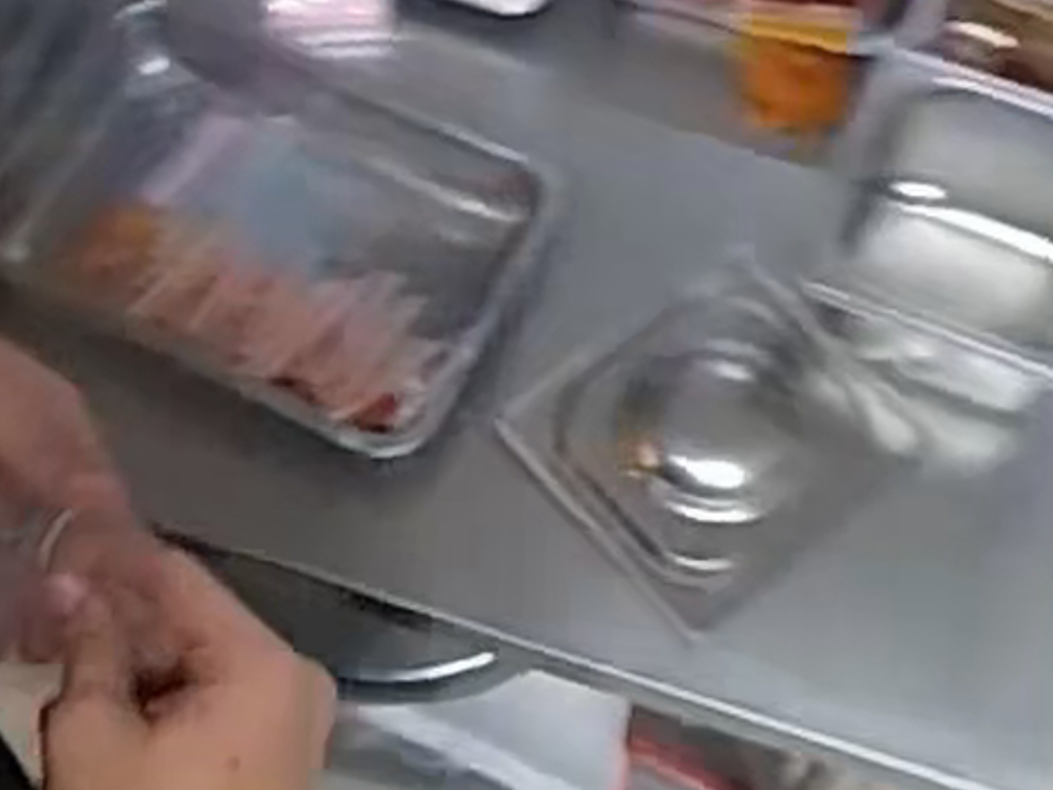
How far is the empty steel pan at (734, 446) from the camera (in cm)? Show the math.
Opposite edges: (592, 539), (836, 336)
True size: about 17.0 cm
Size in the image = sqrt((836 - 592)^2 + (539 - 336)^2) = 317 px
Focal length: about 1700 px
Depth = focal length * true size / size in the image = 1700 * 17.0 / 317 = 91.2 cm
